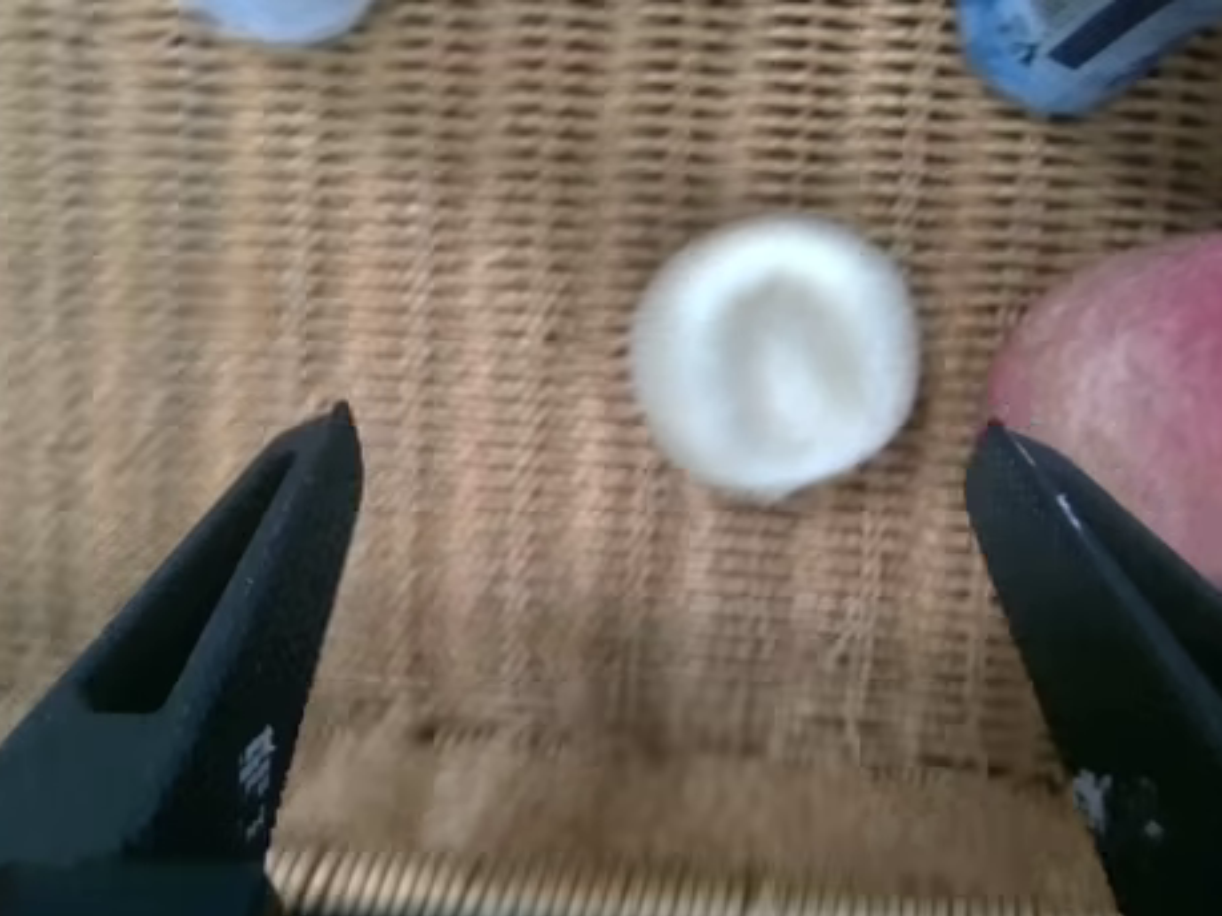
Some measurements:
sensor-to-bun distance - 6.7 inches.
required jaw opening for the bun - 2.2 inches.
